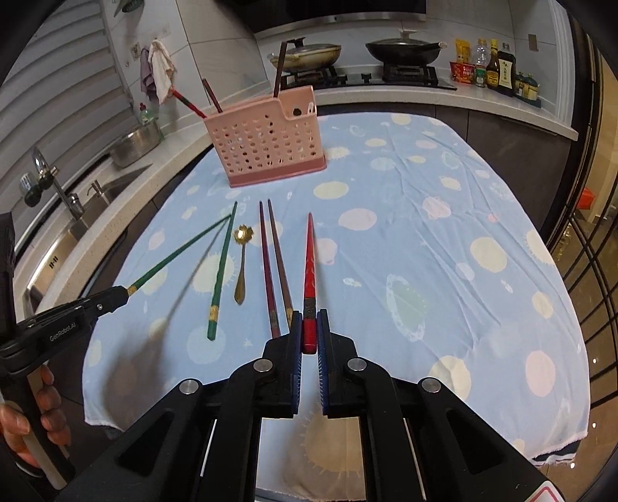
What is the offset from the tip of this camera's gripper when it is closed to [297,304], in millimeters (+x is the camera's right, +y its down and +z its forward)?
(-14, 7, 103)

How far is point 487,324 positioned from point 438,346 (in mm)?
58

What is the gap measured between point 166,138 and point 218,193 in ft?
2.325

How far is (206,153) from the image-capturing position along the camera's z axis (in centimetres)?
64.0

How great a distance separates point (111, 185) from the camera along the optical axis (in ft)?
2.074

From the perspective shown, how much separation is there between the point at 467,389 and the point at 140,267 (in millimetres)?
459

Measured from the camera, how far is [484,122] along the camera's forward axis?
538mm

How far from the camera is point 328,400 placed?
0.061m

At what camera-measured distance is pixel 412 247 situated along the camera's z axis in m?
0.250

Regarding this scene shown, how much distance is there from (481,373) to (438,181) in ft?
0.933

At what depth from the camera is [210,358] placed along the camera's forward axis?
0.207 metres

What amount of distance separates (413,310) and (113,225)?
54.2cm

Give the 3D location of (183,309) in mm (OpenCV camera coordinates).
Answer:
(-152, 60, 254)

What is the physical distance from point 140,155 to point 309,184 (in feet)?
2.582

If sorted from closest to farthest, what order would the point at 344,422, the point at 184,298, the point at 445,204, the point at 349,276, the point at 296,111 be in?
the point at 344,422, the point at 349,276, the point at 184,298, the point at 445,204, the point at 296,111

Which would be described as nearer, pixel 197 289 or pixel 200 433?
pixel 200 433

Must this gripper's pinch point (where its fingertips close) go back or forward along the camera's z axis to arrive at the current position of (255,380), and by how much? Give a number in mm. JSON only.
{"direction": "back", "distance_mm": 65}

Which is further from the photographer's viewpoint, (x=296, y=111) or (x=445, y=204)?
(x=296, y=111)

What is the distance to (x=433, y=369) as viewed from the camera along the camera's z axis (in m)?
0.163

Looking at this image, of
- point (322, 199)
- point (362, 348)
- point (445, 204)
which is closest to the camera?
point (362, 348)

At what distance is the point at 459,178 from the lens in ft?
1.053

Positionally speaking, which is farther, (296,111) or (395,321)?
(296,111)

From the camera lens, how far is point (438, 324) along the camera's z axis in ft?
0.614

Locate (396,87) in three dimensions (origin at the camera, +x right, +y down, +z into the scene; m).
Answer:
(0.286, -0.571, 0.607)

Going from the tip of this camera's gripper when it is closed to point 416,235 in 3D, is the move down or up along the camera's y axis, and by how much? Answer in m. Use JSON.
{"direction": "up", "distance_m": 0.064}

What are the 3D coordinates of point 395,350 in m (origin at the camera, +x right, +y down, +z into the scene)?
(0.071, 0.077, 0.183)

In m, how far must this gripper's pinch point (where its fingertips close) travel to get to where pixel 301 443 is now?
0.106
